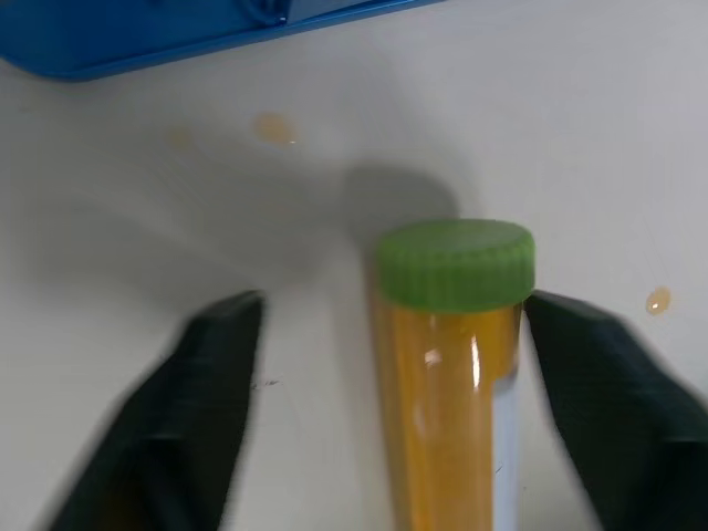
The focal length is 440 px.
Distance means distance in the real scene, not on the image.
Checking: how far is the point at (506, 187) from the point at (241, 155)? Answer in a sentence.
From the point at (506, 187) to the point at (241, 155) it is 0.065 metres.
From the camera, how far is the point at (372, 283)? Answer in a sentence.
From the look of it, the point at (372, 283) is 0.110 metres from the camera.
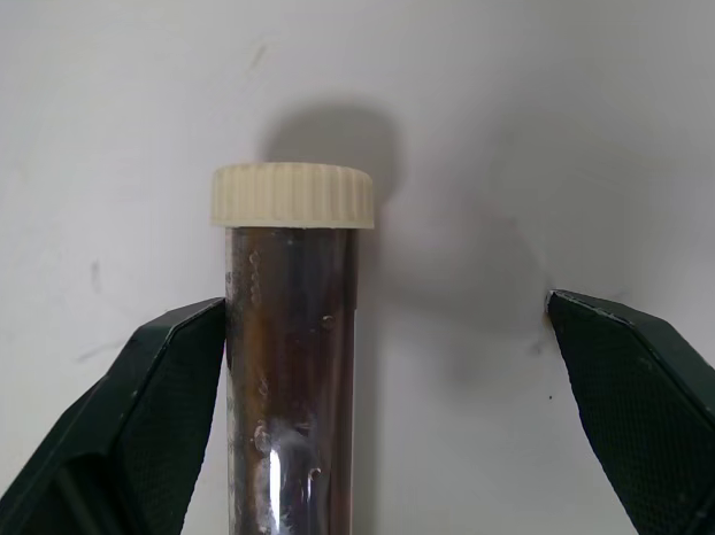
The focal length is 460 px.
Checking: how far is the point at (239, 382) from the point at (514, 327)? Answer in a sentence.
From the point at (239, 382) to the point at (514, 327) it is 0.063 metres.
From the camera, how far is the point at (513, 108)? Answer in a sentence.
From the look of it, the point at (513, 108) is 0.104 metres from the camera.
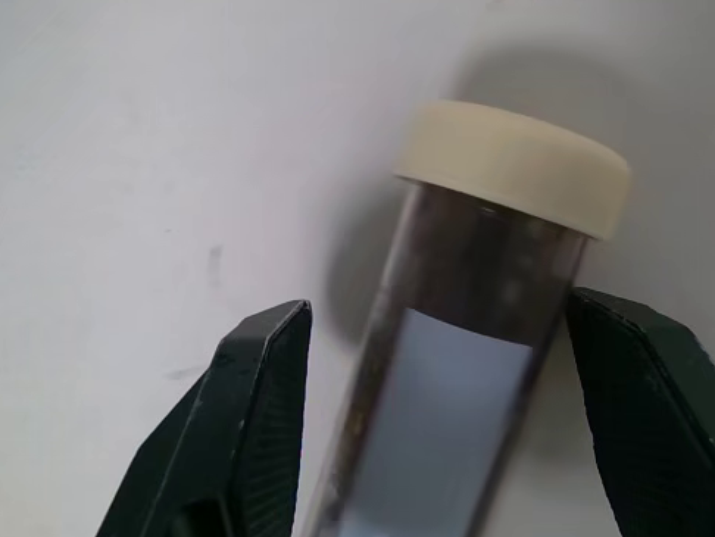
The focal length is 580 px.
Checking: how far is the point at (292, 397) from the point at (183, 219)? Answer in a sentence.
From the point at (292, 397) to the point at (183, 219) it is 0.053 metres.
From the camera, how far is the point at (356, 166)? Answer in a sentence.
From the look of it, the point at (356, 166) is 0.113 metres from the camera.
